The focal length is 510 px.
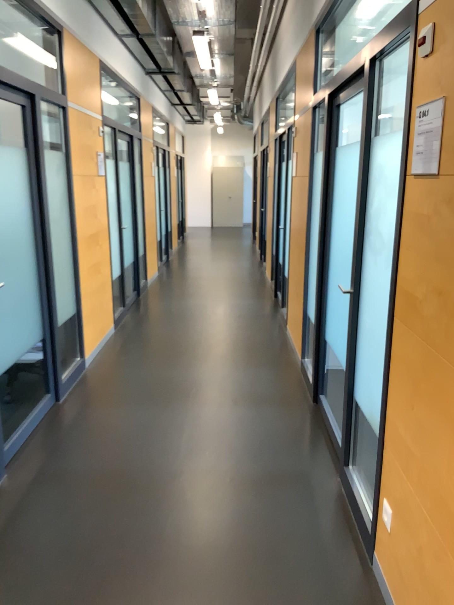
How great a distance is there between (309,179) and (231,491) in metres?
2.37

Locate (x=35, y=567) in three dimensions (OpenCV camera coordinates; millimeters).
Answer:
(-782, 1114, 2078)

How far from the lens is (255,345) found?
4809mm

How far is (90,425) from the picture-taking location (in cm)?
324

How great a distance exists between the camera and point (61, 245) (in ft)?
11.8

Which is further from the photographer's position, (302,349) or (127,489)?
(302,349)

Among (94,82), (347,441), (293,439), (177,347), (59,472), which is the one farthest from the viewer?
(177,347)

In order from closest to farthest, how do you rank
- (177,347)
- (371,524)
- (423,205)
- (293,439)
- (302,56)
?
(423,205) < (371,524) < (293,439) < (302,56) < (177,347)

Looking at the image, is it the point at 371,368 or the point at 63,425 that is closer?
the point at 371,368

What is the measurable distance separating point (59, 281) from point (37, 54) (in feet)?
6.59

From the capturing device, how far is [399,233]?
66.9 inches

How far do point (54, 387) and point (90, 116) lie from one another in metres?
2.26

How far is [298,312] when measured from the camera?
14.1 feet

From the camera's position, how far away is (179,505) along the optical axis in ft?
8.09

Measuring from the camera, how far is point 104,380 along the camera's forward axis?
3.96 m

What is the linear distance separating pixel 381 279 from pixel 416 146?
65 centimetres

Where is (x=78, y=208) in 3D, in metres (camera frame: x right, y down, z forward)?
(-1.21, -0.72, 4.14)

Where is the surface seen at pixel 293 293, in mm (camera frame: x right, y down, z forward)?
(591, -25, 4457)

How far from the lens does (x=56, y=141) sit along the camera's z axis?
131 inches

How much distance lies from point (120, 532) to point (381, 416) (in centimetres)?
128

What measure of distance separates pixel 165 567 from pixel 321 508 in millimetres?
810

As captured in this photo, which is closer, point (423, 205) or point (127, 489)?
point (423, 205)

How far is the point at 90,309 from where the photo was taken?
4359 mm
